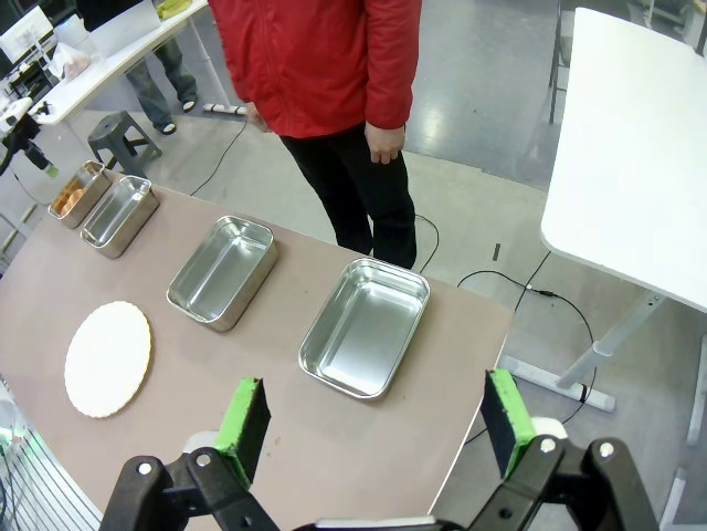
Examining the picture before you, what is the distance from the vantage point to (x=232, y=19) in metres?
0.641

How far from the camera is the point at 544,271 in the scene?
5.045 feet

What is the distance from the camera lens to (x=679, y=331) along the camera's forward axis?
1.250 meters

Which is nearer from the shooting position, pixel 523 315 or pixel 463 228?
pixel 523 315

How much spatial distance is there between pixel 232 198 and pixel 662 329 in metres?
2.190

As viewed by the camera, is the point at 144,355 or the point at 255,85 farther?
the point at 255,85

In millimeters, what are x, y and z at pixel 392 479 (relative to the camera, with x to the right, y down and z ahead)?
(49, 262, 462)

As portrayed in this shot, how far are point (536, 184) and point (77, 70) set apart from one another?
7.657 feet

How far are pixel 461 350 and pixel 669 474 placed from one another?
127.5cm

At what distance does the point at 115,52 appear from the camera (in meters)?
1.472

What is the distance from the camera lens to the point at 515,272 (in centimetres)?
156.1

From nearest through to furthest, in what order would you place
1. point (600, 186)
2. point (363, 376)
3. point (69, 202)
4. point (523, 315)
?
point (363, 376) → point (600, 186) → point (69, 202) → point (523, 315)

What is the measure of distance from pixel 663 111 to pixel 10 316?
1.737 m

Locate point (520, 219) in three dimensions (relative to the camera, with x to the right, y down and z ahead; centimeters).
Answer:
(75.3, -24.3, 169.1)

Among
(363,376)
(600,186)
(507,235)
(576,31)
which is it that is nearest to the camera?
(363,376)

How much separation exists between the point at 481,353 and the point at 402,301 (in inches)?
5.45

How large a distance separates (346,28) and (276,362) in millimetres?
576

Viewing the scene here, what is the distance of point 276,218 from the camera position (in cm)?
196.4

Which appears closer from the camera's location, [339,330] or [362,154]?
[339,330]

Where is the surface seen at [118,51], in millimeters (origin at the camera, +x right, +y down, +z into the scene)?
(-1142, -1075, 1484)

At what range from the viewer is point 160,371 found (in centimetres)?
59.6

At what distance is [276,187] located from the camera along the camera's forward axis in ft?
6.822

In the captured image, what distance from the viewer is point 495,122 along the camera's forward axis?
205.6 cm
